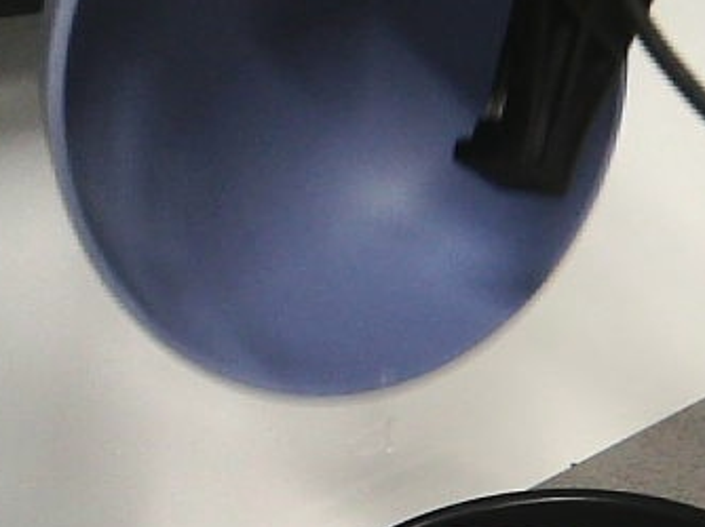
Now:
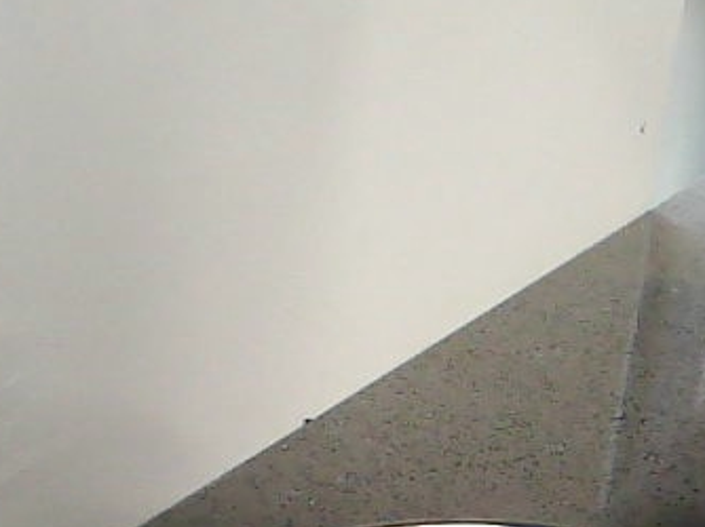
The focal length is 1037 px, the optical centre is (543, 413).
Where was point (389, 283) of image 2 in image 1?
[635, 365]
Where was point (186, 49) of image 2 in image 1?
hidden
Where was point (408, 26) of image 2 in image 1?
[640, 186]
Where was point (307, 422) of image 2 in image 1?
[573, 465]
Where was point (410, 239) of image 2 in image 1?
[650, 332]
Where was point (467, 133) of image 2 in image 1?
[694, 254]
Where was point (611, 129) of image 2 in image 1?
out of view
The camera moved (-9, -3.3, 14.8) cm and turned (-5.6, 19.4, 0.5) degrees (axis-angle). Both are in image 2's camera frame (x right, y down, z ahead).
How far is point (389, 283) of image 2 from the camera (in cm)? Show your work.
Same point in image 1: (635, 365)
Lens distortion: small
Without the rotation = (635, 365) rotated by (5.6, -19.4, -0.5) degrees = (276, 260)
Shift in x = 276 - 389 = -113 px
Pixels from centre = 276 - 543 = -267 px
Depth = (focal length · move right - pixels from centre · move ahead) / shift = (1037 · (-9) - (-267) · 14.8) / (-113) = (-9333 - (-3951.6)) / (-113) = -5381.4 / (-113) = 47.6 cm
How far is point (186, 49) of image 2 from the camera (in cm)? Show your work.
Same point in image 1: hidden, so can't triangulate
Depth by eye ≈ 32.9 cm
